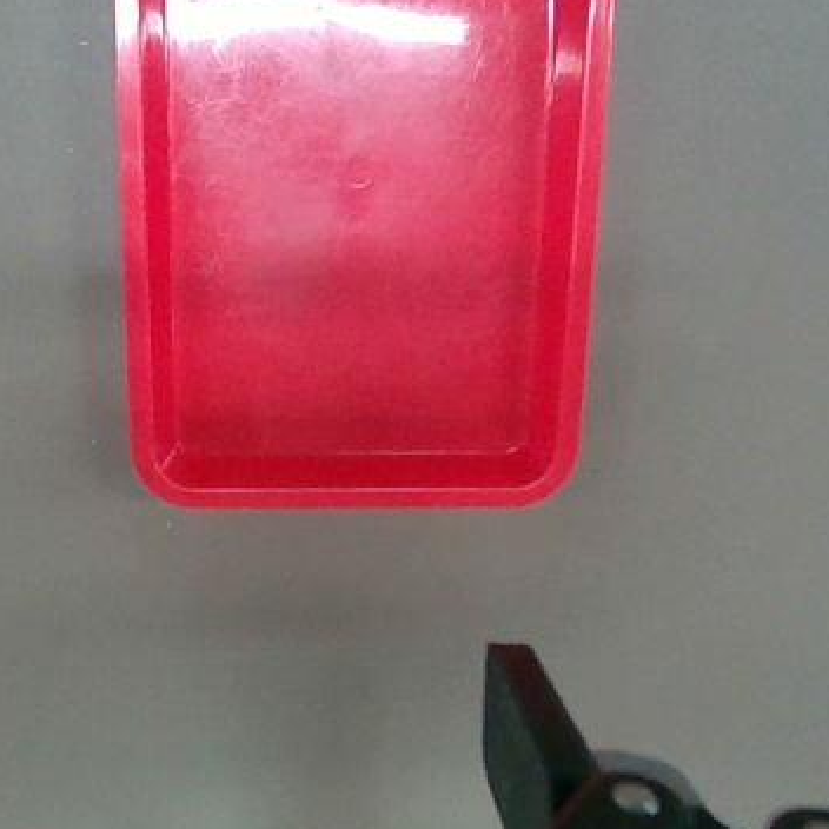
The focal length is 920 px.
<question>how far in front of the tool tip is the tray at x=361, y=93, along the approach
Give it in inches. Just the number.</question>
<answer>14.7</answer>
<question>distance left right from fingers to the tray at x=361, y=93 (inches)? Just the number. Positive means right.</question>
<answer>2.2</answer>
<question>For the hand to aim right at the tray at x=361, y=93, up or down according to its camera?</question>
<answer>up</answer>
